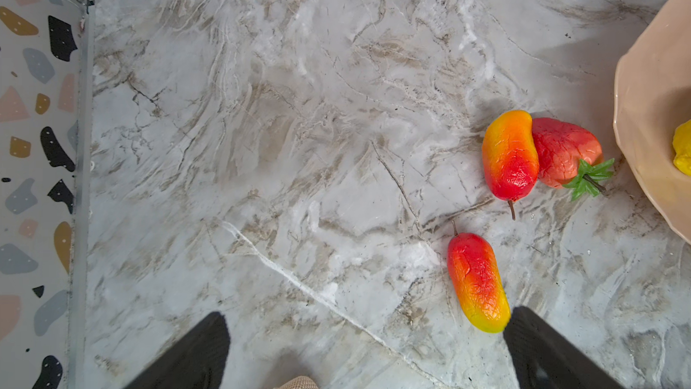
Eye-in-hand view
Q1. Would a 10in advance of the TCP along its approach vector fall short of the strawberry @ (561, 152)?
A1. no

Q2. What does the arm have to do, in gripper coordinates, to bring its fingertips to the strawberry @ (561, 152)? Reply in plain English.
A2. You'd move 6.8in to the right, 0.9in down and 6.6in forward.

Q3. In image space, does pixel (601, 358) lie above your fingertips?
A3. No.

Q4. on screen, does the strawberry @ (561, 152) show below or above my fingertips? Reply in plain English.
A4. The strawberry @ (561, 152) appears above the fingertips in the image.

